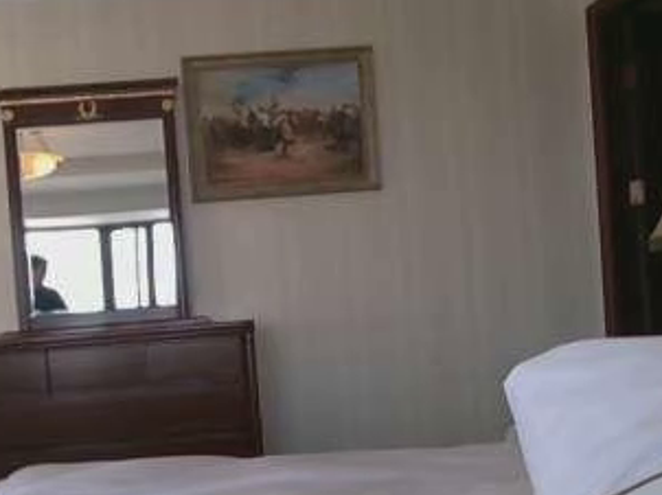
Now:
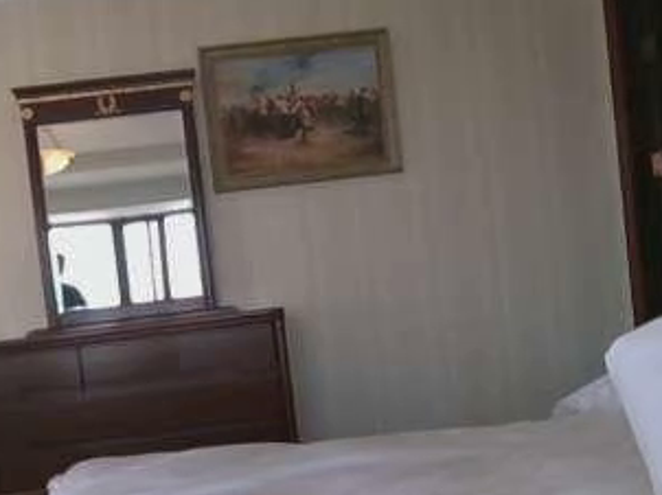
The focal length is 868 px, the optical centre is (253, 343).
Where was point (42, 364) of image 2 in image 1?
[9, 367]
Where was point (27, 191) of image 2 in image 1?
[4, 194]
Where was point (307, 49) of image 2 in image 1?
[291, 63]
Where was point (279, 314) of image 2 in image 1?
[249, 326]
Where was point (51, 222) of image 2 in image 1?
[30, 225]
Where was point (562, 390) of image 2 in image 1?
hidden
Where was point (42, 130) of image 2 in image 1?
[24, 133]
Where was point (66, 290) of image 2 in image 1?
[45, 293]
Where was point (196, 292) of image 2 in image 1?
[171, 301]
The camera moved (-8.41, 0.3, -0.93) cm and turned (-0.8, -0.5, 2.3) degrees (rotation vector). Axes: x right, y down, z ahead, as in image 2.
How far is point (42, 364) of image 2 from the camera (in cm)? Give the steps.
Match in image 1: (9, 367)
Lens distortion: small
With the camera's turn undone = (9, 367) rotated by (0.8, 0.5, -2.3) degrees = (18, 364)
Disparity in x = 18 − 42 = -24 px
Pixels from centre = 18 − 253 = -235 px
Depth = (focal length × move right − pixels from centre × move ahead) ÷ disparity = (868 × (-8.41) − (-235) × (-0.93)) ÷ (-24) = (-7299.88 − 218.55) ÷ (-24) = -7518.43 ÷ (-24) = 313.3 cm
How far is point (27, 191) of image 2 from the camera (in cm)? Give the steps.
Match in image 1: (4, 194)
Lens distortion: small
With the camera's turn undone = (4, 194) rotated by (0.8, 0.5, -2.3) degrees = (6, 192)
Disparity in x = 6 − 27 = -21 px
Pixels from centre = 6 − 253 = -247 px
Depth = (focal length × move right − pixels from centre × move ahead) ÷ disparity = (868 × (-8.41) − (-247) × (-0.93)) ÷ (-21) = (-7299.88 − 229.71) ÷ (-21) = -7529.59 ÷ (-21) = 358.6 cm
